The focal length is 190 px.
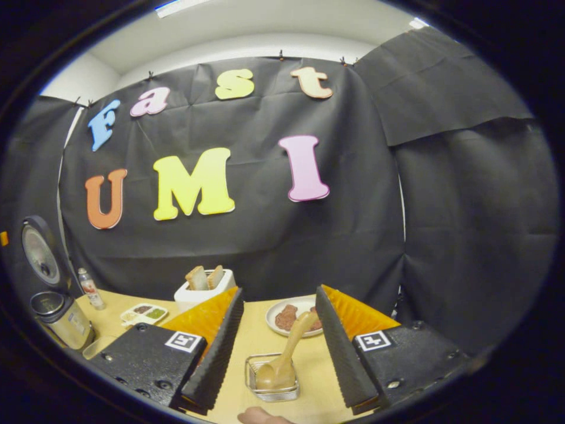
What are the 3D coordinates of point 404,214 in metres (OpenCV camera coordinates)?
(0.576, 0.008, 0.760)

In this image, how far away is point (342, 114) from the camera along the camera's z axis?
2.486ft

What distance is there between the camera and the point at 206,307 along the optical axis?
103mm

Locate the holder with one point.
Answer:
(272, 383)

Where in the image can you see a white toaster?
(204, 288)

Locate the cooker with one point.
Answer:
(62,321)

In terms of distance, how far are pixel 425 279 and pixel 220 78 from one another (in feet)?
4.99

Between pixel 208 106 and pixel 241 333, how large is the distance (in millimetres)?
1025

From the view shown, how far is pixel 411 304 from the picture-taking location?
69.1cm

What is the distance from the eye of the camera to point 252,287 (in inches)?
27.32

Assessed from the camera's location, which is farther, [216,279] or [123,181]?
[123,181]

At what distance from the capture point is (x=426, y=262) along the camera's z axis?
2.087 ft

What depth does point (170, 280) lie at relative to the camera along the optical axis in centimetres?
64.1

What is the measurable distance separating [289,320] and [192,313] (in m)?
0.44

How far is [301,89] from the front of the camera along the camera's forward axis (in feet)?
2.54

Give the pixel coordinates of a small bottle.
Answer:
(89, 288)

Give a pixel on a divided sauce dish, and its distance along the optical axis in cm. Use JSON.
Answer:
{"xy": [145, 314], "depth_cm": 42.4}

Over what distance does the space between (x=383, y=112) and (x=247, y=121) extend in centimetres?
68.4

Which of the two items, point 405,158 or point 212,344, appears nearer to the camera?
point 212,344

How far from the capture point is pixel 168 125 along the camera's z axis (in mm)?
674

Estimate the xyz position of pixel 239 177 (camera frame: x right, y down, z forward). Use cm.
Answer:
(-16.7, -15.5, 72.2)

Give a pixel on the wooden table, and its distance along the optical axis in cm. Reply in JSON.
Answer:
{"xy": [251, 341], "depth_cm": 36.6}
